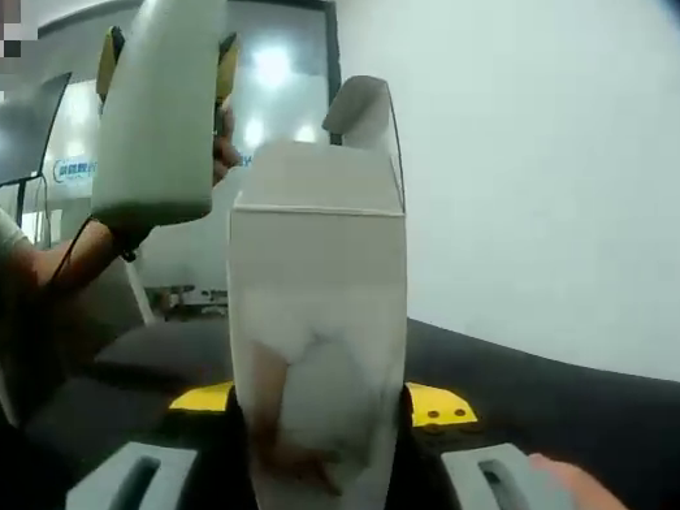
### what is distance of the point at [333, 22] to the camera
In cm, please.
105.3 cm

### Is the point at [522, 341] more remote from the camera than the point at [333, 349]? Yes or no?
yes

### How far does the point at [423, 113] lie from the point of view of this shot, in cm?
61.0 cm

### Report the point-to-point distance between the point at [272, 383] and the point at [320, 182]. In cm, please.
7.1 cm

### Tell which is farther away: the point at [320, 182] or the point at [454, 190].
the point at [454, 190]

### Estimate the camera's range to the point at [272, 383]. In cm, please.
8.2 cm

